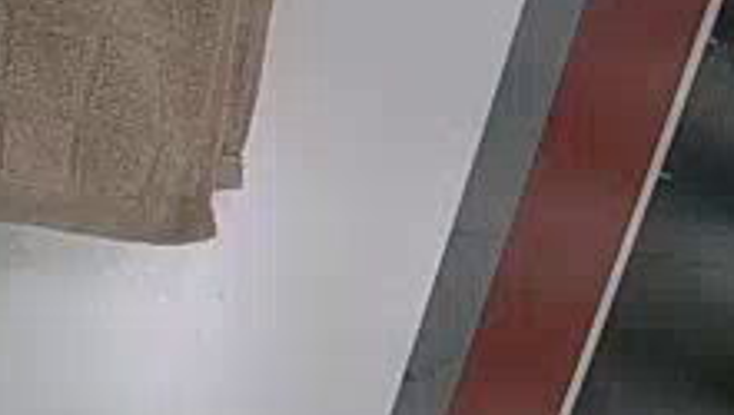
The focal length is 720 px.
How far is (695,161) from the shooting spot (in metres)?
3.176

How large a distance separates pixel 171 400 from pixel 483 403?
7.299 feet

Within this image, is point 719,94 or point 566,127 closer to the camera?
point 566,127

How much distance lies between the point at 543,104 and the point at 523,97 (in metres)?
0.119

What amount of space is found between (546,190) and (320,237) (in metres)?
2.012

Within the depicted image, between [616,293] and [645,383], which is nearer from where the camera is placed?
[616,293]

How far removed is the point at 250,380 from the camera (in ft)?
1.176

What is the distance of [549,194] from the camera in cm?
231.5

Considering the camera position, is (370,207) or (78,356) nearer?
(78,356)

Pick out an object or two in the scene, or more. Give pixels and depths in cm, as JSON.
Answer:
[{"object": "towel", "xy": [28, 48], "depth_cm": 20.8}]

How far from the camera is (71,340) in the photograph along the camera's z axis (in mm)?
278

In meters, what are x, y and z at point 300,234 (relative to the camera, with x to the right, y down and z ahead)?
(-0.033, 0.013, 0.354)

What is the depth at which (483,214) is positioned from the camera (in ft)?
6.734

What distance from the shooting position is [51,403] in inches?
10.97

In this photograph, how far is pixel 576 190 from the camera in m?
2.452

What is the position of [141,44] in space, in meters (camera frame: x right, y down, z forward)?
(-0.077, -0.055, 0.236)

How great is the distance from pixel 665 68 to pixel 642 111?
176mm

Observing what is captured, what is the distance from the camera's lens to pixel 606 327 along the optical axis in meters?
3.035
